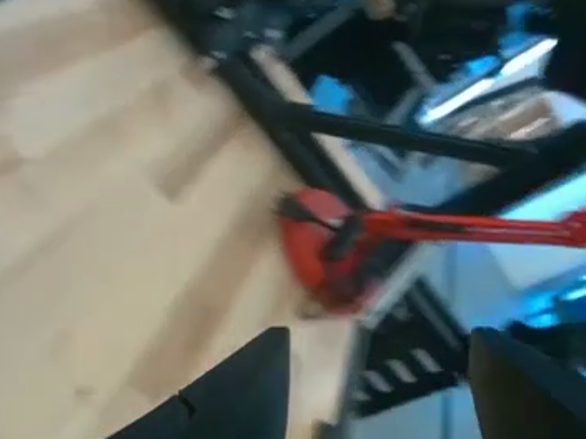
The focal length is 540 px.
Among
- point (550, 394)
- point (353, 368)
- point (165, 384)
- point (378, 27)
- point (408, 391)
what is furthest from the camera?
point (378, 27)

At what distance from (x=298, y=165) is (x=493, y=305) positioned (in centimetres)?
369.7

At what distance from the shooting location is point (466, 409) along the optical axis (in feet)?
9.276

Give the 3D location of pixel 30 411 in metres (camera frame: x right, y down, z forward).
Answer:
(-0.136, 0.100, 0.287)

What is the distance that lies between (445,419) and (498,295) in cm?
192.5

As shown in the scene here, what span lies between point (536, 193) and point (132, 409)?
1.559 ft

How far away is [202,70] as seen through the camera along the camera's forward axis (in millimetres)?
601

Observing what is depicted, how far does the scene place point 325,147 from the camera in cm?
70.2

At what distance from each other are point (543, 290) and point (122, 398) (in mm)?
4740

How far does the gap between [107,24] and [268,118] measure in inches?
7.69

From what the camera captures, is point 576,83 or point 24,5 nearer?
point 576,83

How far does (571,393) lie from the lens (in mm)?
72

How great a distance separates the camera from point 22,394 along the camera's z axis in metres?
0.288

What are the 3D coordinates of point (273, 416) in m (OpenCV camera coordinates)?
(-0.003, 0.032, 0.085)

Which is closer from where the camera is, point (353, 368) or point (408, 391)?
point (353, 368)

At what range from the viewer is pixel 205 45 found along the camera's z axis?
600 mm

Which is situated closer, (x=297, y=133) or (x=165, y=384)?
(x=165, y=384)

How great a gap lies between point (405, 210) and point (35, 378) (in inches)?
15.58

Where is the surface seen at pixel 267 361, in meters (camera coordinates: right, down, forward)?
(-0.004, 0.023, 0.085)

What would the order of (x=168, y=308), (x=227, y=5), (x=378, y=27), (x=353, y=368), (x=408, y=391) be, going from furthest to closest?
(x=378, y=27)
(x=408, y=391)
(x=227, y=5)
(x=353, y=368)
(x=168, y=308)

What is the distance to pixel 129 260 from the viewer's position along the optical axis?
390mm

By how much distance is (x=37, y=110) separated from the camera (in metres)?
0.396

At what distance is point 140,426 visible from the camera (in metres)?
0.065
